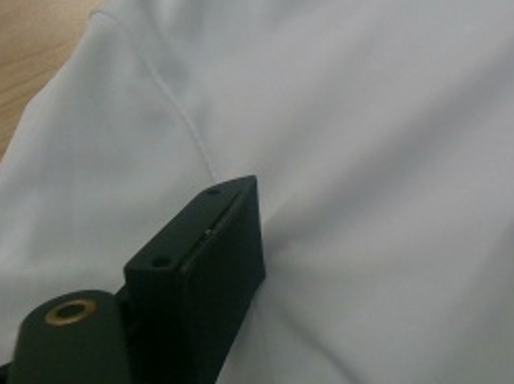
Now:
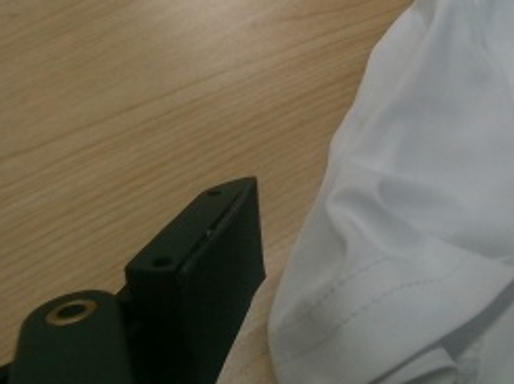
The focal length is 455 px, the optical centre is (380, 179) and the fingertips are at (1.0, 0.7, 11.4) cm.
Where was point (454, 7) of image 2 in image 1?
[110, 36]
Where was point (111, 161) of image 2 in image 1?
out of view
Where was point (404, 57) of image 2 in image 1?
[46, 109]
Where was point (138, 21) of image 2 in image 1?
out of view
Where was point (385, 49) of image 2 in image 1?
[32, 111]
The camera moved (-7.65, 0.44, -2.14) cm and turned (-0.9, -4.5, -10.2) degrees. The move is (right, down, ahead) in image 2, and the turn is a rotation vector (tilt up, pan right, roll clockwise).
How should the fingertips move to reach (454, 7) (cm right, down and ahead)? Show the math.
In image 1: (110, 36)
Lens distortion: small
With the camera's turn undone = (110, 36) rotated by (0.9, 4.5, 10.2) degrees = (183, -7)
Parallax in x = 183 - 454 = -271 px
Pixels from centre = 183 - 380 = -197 px
Depth = (focal length * move right - pixels from centre * move ahead) / parallax = (455 * (-7.65) - (-197) * (-2.14)) / (-271) = (-3480.75 - 421.58) / (-271) = -3902.33 / (-271) = 14.4 cm
Right of the camera = (x - centre x) * depth / focal length = (454 - 380) * 14.4 / 455 = 2.3 cm
Down from the camera = (y - centre y) * depth / focal length = (7 - 179) * 14.4 / 455 = -5.4 cm
From the fingertips = (right, down, depth) - fingertips = (2.3, -5.4, 14.4) - (1.0, 0.7, 11.4) = (1.3, -6.1, 3.0) cm
Would the fingertips close on that exact spot? no
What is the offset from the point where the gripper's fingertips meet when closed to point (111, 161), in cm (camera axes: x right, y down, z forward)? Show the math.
In image 1: out of view, so can't triangulate
Depth by eye: about 13.6 cm
Right of the camera = (x - centre x) * depth / focal length = (111 - 380) * 13.6 / 455 = -8.0 cm
Down from the camera = (y - centre y) * depth / focal length = (161 - 179) * 13.6 / 455 = -0.5 cm
From the fingertips = (right, down, depth) - fingertips = (-8.0, -0.5, 13.6) - (1.0, 0.7, 11.4) = (-9.0, -1.2, 2.2) cm
Would the fingertips close on that exact spot? no
